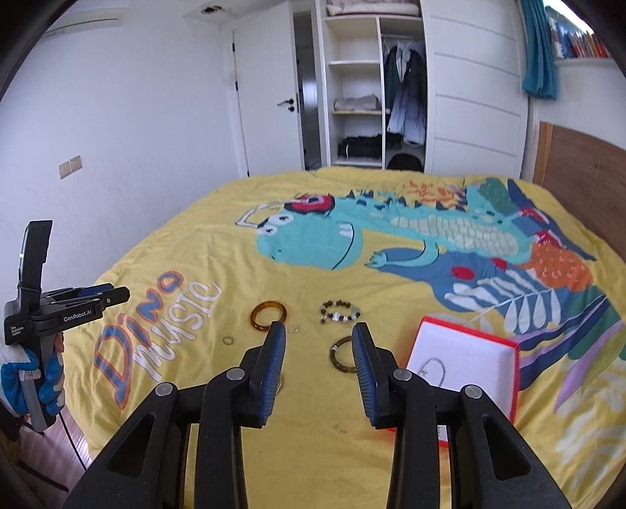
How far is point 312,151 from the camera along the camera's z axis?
6.382ft

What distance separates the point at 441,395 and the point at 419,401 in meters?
0.01

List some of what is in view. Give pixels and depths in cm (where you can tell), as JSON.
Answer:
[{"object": "floor", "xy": [59, 450]}, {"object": "white door", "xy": [270, 118], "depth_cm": 181.5}, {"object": "dark bangle", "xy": [342, 358]}, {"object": "open wardrobe", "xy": [356, 98], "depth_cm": 154.4}, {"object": "beads", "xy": [339, 312], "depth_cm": 47.9}, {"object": "amber bangle", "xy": [269, 313]}]

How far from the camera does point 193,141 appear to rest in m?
1.74

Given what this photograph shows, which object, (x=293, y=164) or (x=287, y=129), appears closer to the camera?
(x=287, y=129)

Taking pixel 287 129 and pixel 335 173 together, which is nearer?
pixel 335 173

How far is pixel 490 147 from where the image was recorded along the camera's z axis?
114.5 centimetres

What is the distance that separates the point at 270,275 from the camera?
582 mm

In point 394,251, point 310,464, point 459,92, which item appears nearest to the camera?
point 310,464

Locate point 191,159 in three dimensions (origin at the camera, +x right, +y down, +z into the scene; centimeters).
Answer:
(-112.6, -95.2, 178.2)

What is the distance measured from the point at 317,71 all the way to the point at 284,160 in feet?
3.00

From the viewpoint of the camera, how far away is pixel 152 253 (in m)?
0.72

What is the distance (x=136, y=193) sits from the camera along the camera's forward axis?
4.379 feet

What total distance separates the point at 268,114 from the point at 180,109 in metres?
0.81

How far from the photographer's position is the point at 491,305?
1.393 ft

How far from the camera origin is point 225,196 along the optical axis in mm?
1123

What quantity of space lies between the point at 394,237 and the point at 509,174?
1.34 metres

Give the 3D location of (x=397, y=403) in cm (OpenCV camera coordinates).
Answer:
(2.5, 4.3, 6.5)
